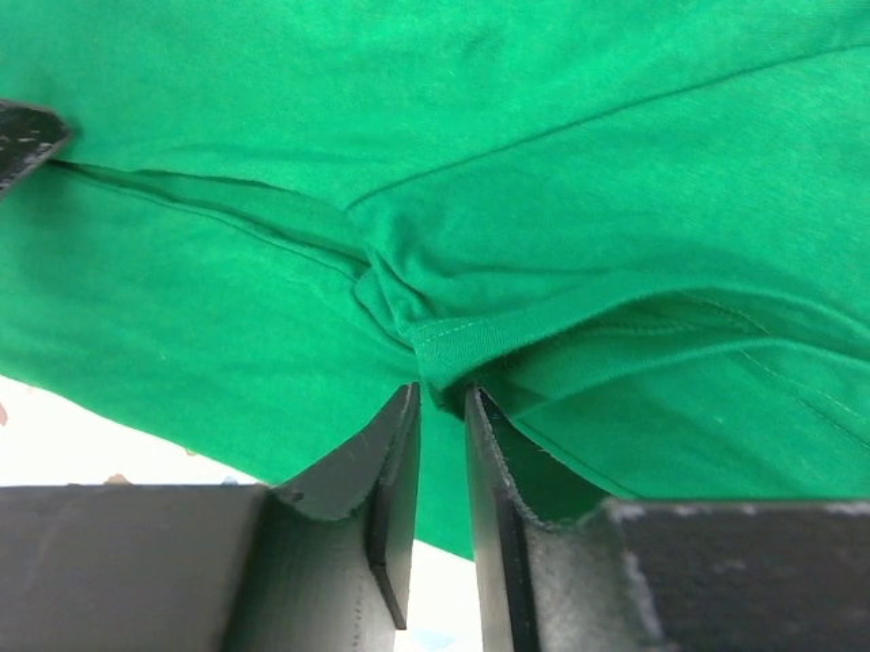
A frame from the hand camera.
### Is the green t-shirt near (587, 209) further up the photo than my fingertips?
Yes.

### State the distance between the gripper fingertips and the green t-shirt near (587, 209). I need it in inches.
The gap is 2.7 in.

